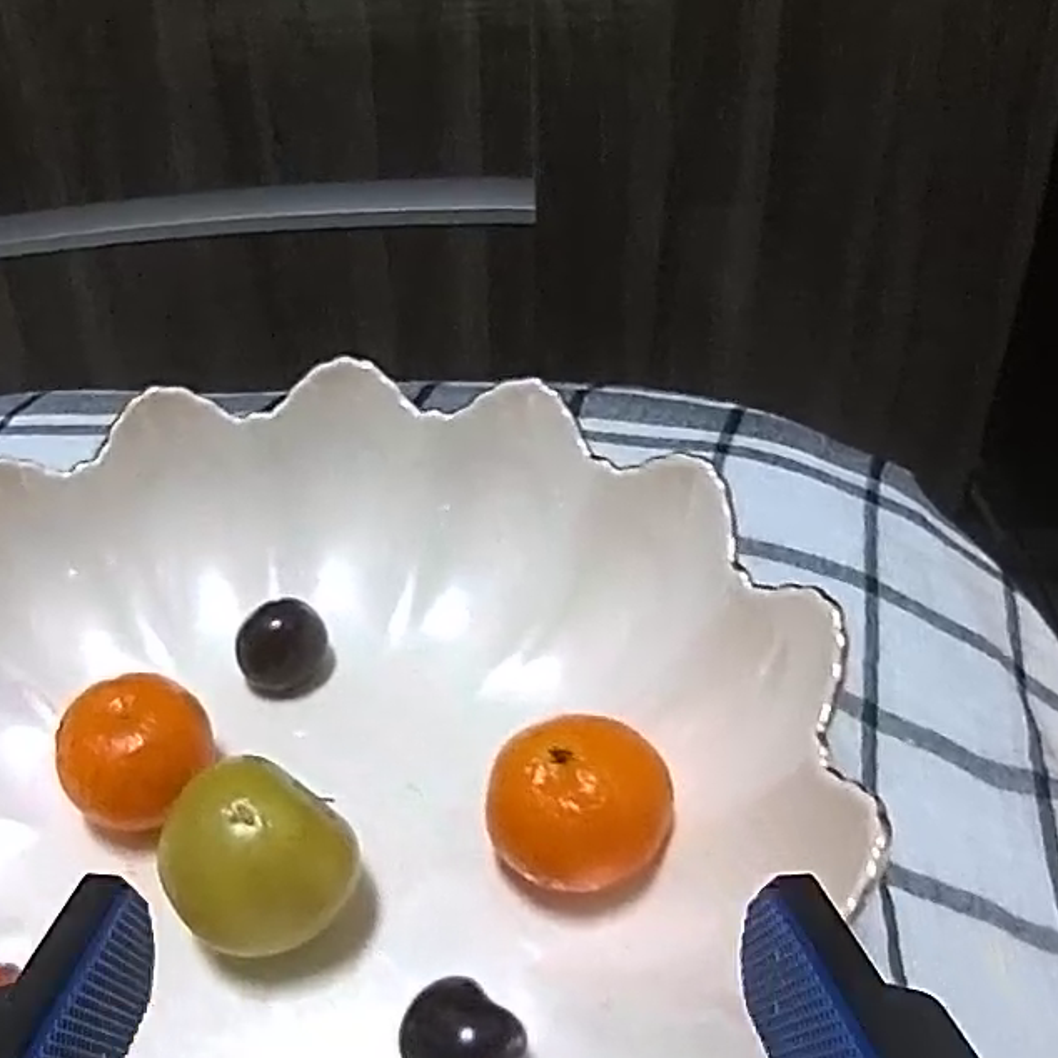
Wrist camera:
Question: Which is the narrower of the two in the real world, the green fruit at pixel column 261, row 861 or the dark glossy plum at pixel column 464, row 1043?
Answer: the dark glossy plum

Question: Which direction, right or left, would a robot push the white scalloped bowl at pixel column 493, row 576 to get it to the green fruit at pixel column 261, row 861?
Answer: left

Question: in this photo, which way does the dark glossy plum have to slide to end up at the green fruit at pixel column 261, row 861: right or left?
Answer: left

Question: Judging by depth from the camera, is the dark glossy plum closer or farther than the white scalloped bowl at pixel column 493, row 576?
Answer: closer

